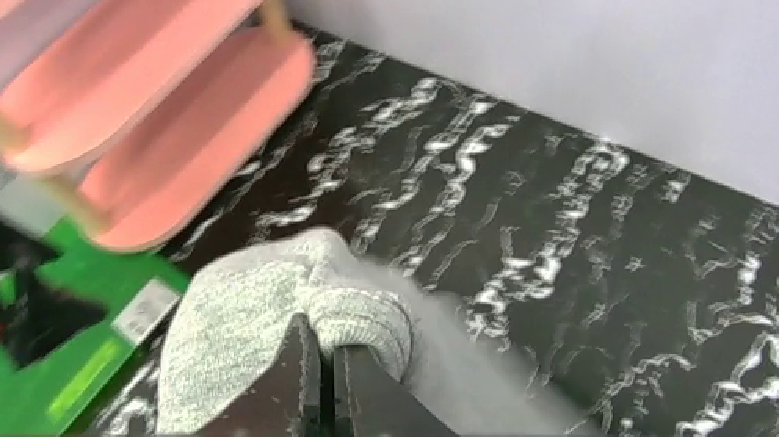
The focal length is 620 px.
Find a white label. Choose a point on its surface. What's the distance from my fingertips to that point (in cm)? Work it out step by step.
Where the fingertips would meet: at (328, 326), depth: about 14.9 cm
White label: at (149, 306), depth: about 71.3 cm
Forward = object depth - fingertip depth = 71.3 - 14.9 = 56.4 cm
Right of the fingertips: about -21.4 cm
Down from the fingertips: about 5.0 cm
Distance = sqrt(forward^2 + right^2 + down^2) = sqrt(56.4^2 + (-21.4)^2 + 5.0^2) = 60.5 cm
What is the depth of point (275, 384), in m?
0.099
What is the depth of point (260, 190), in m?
0.776
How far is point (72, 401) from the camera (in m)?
0.677
